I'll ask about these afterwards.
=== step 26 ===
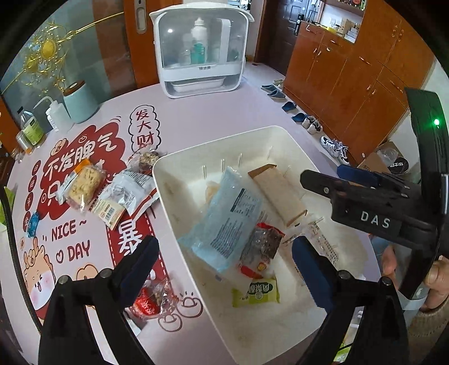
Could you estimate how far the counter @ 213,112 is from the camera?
The camera is 0.435 m from the counter @ 213,112.

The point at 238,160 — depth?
Its depth is about 0.332 m.

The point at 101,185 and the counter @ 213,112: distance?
Around 0.336 m.

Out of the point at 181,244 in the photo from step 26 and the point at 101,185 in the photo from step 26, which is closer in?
Looks like the point at 181,244 in the photo from step 26.

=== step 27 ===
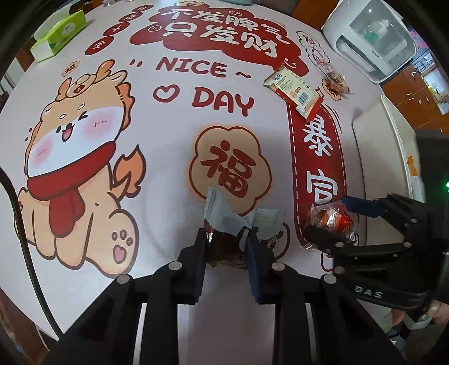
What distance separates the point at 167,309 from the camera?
Close to 0.052 m.

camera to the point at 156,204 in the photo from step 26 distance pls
It's roughly 0.299 m from the lens.

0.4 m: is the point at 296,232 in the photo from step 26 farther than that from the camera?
no

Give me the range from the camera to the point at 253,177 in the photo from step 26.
The camera is 0.333 m from the point at 253,177 in the photo from step 26.

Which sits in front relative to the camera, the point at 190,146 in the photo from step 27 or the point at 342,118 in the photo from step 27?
The point at 190,146 in the photo from step 27, it seems.

